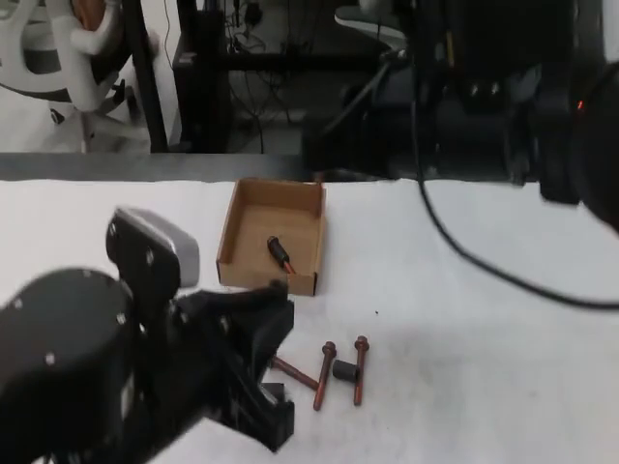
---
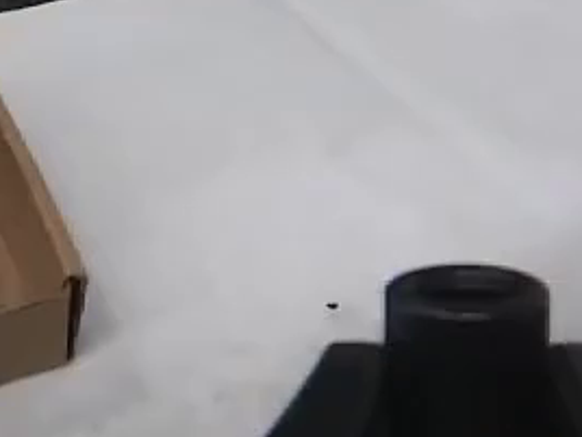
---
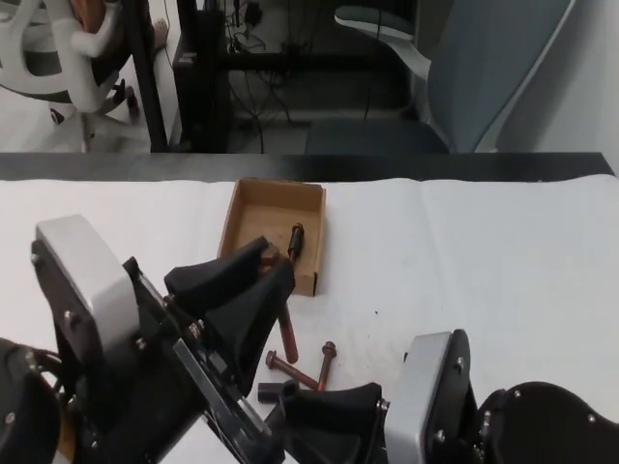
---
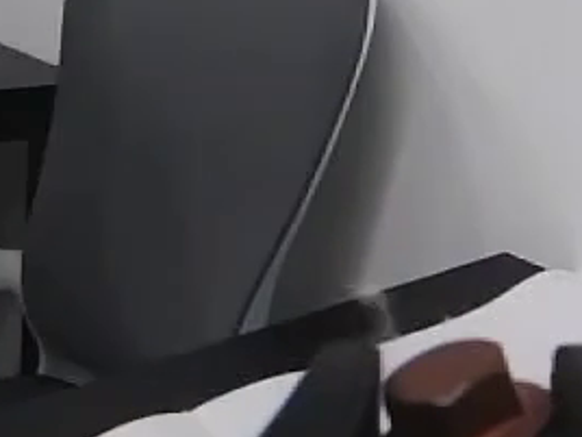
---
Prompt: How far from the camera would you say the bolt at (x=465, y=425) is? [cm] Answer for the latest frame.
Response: The camera is 10.7 cm from the bolt at (x=465, y=425).

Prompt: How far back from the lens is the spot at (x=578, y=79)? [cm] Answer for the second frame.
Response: Maybe 56.5 cm.

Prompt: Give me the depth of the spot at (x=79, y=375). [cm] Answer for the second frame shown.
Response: The depth is 38.1 cm.

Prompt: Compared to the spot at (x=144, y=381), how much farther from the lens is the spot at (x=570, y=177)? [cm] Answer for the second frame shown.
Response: The spot at (x=570, y=177) is 11.7 cm farther back.

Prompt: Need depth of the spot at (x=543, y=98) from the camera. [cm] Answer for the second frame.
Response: Roughly 54.6 cm.

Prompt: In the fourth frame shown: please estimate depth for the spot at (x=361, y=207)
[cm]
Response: 109.9 cm.

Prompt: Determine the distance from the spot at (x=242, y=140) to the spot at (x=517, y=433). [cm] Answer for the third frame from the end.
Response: The distance is about 38.6 cm.

